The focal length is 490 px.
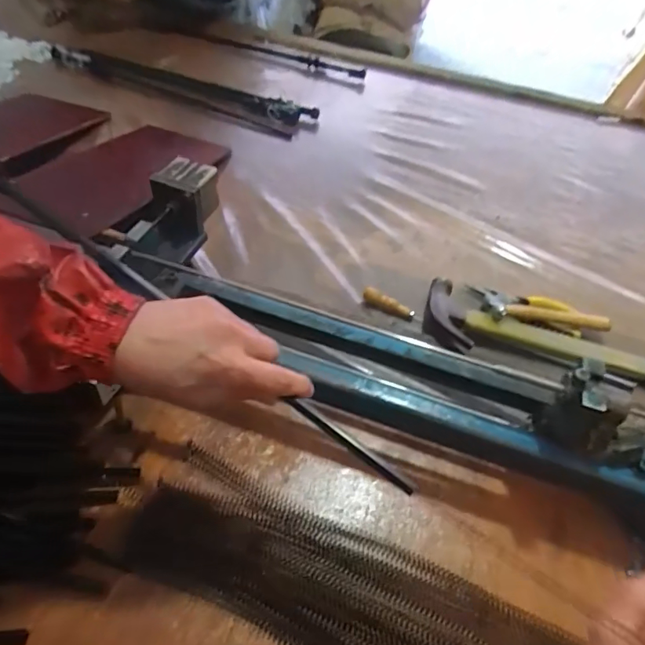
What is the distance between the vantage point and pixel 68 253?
323mm

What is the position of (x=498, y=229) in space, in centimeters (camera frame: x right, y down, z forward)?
(29.0, -15.3, 80.6)

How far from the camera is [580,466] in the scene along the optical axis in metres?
0.445

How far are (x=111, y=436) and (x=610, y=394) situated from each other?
18.88 inches

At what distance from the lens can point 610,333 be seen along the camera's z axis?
647mm

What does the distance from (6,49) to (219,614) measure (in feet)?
4.232

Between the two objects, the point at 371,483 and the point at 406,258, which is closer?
the point at 371,483

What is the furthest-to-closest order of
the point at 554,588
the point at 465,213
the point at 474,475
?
the point at 465,213 → the point at 474,475 → the point at 554,588

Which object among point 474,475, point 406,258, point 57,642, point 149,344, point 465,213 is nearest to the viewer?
point 149,344

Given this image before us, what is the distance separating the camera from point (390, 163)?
93.5 cm

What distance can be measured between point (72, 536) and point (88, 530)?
0.043ft

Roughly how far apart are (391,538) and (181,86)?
3.201 feet

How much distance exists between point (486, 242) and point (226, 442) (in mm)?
510

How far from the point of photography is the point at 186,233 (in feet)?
1.861

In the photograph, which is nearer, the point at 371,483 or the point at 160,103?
the point at 371,483

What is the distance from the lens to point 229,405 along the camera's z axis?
0.538 meters

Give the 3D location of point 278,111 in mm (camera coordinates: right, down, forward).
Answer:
(-89, -425, 988)

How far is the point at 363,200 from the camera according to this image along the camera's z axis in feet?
2.737

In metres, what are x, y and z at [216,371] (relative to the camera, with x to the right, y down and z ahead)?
(-0.068, 0.032, 0.318)

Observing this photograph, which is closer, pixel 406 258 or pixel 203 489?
pixel 203 489

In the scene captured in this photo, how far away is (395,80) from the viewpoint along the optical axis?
3.871ft

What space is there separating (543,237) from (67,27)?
1295mm

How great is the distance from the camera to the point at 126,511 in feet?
1.517
